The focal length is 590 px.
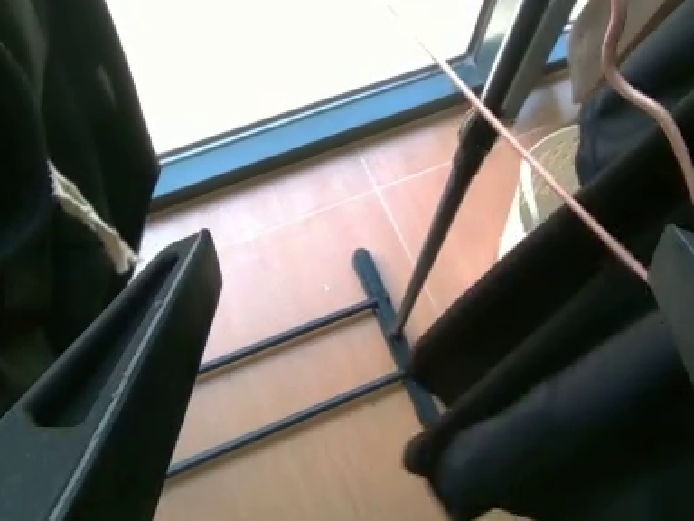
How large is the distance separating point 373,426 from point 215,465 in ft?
1.00

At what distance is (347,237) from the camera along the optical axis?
1.30 metres

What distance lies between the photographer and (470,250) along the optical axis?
1.28 m

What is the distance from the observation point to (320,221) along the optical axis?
4.312ft

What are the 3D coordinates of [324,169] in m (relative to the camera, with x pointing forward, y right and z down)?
(1.366, -0.048, -0.214)

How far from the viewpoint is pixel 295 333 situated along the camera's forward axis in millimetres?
1210

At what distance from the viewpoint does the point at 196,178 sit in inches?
52.26

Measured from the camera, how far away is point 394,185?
1.35 m

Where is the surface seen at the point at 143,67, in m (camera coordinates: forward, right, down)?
(1.179, -0.391, -0.376)

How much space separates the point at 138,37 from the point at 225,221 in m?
0.40

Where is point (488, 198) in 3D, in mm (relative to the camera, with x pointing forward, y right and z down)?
(1329, 329, -147)

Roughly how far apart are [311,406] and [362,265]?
309 millimetres

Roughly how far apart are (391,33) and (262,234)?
527mm

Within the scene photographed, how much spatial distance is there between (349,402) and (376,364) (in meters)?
0.09

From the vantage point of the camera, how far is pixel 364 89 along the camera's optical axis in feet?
4.62

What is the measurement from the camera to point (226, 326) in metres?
1.23

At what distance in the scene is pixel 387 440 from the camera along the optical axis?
113.7cm

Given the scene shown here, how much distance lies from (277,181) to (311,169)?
0.275ft
